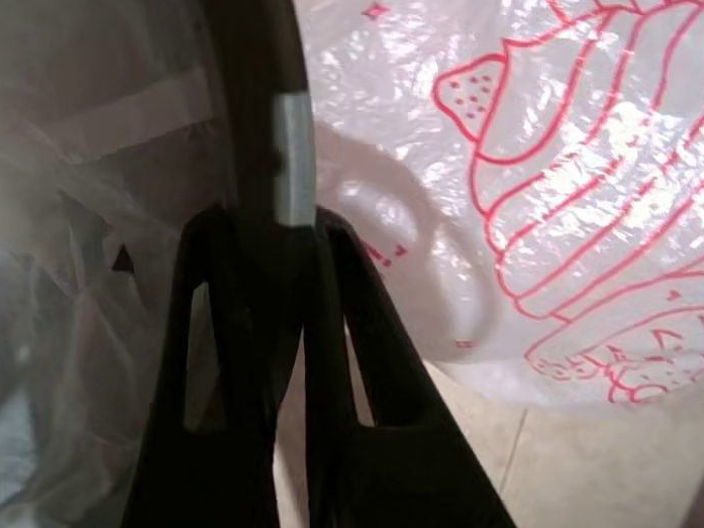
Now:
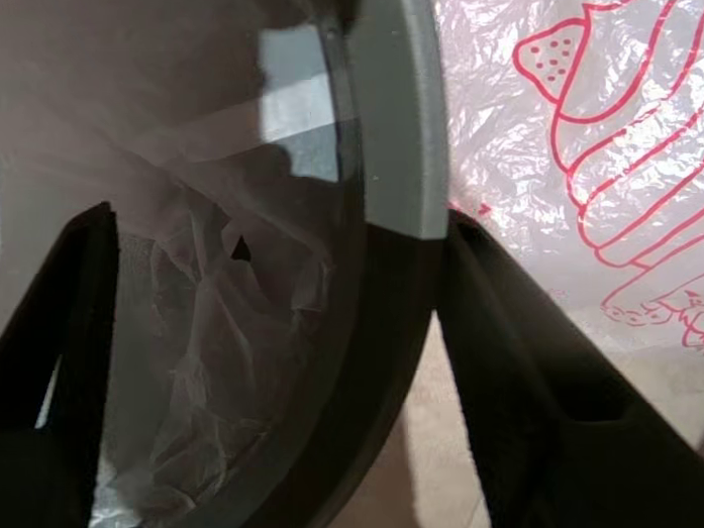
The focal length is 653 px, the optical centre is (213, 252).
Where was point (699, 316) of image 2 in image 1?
[624, 372]
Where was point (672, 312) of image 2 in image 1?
[597, 367]
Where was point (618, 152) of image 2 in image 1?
[537, 197]
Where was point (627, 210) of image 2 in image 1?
[546, 258]
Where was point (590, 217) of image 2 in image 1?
[508, 264]
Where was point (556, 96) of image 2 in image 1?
[475, 134]
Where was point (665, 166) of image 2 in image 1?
[584, 213]
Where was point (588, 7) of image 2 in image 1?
[507, 43]
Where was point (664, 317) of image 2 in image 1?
[589, 371]
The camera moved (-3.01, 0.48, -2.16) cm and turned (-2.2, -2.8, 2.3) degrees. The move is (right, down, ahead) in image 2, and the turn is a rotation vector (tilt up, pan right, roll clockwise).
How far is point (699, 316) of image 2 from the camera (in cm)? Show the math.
Same point in image 1: (624, 372)
Lens distortion: too large to triangulate
Estimated depth ≈ 33.4 cm
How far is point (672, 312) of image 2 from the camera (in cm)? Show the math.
Same point in image 1: (597, 367)
Lens distortion: too large to triangulate
Estimated depth ≈ 32.8 cm
